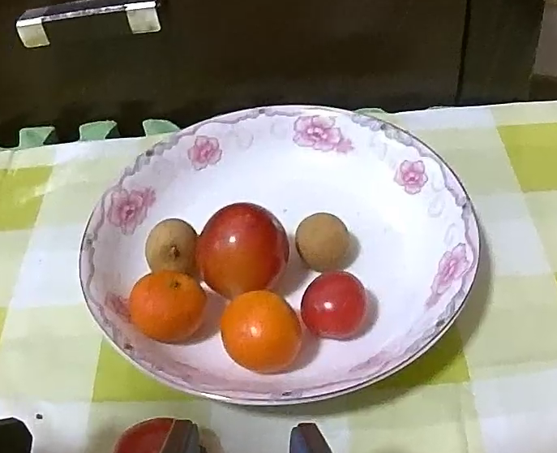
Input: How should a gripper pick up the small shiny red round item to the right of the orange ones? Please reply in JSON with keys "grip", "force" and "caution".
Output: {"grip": "close the fingers around opposite sides of the round body", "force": "gentle", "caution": "it is smooth and may roll or bruise, and other items sit close beside it"}
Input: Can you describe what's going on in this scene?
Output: A white bowl with pink flowers holds six round items that look like fruit: two orange, two red and two brown. It sits on a green and white checkered cloth in front of a dark surface with a metallic handle. Another red round item is partly visible at the bottom edge, by the gripper's fingers.
Input: How do the white floral bowl at pixel [469, 237] and the spot at [53, 66] compare, which is closer to the camera?
Output: the white floral bowl at pixel [469, 237]
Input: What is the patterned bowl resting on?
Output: A green and white checkered cloth
Input: Which one is closer up, the spot at [206, 97] or the spot at [443, 303]?
Output: the spot at [443, 303]
Input: Give me the depth of the spot at [373, 318]. (Unit: centimeters)
Output: 26.6 centimetres
